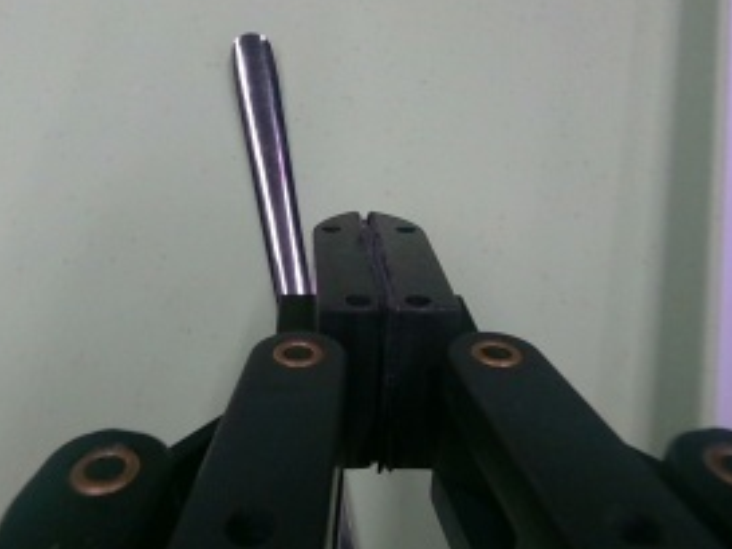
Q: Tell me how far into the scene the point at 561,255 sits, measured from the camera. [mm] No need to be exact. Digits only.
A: 134
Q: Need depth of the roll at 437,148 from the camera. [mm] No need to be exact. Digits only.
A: can't see any roll
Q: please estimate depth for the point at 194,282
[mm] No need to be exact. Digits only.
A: 125
